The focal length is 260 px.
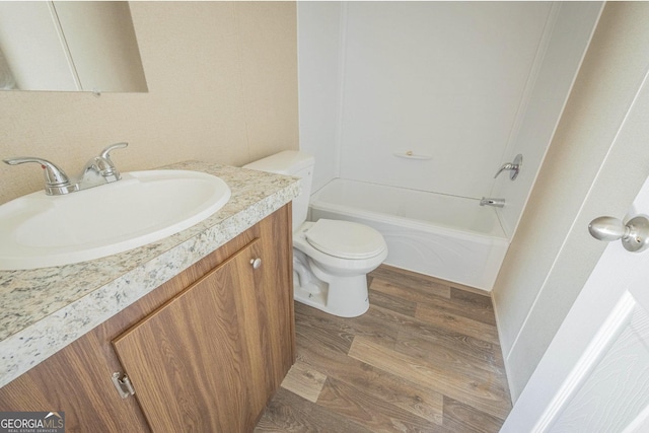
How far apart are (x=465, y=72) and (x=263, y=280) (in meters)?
2.03

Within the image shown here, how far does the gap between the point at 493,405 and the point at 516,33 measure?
211 centimetres

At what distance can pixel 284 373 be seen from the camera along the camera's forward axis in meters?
1.10

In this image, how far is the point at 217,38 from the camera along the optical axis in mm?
1038

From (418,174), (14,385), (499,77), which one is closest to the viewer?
(14,385)

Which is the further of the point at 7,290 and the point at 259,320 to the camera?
the point at 259,320

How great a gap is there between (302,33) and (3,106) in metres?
1.40

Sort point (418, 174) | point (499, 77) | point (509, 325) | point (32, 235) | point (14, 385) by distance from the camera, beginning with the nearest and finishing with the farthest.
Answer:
point (14, 385) → point (32, 235) → point (509, 325) → point (499, 77) → point (418, 174)

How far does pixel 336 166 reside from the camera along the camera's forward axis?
2.51 m

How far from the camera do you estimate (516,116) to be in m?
1.85

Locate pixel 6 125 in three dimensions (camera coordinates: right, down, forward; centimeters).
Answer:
(-70, -20, 59)

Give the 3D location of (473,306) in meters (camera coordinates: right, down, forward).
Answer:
(0.90, 0.55, 1.60)

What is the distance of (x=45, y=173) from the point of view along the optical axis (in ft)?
2.00

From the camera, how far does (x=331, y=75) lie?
2.03 meters

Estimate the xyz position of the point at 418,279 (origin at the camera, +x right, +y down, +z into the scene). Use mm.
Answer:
(646, 433, 1822)

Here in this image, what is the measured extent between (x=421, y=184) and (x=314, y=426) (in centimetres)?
189

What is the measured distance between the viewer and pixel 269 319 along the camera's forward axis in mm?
855

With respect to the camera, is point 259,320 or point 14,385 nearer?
point 14,385

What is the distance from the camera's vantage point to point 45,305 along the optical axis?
1.12 feet

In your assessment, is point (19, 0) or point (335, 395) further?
point (335, 395)

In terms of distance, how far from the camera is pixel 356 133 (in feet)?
7.68

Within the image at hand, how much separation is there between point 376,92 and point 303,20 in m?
0.84

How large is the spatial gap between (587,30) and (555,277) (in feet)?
3.62
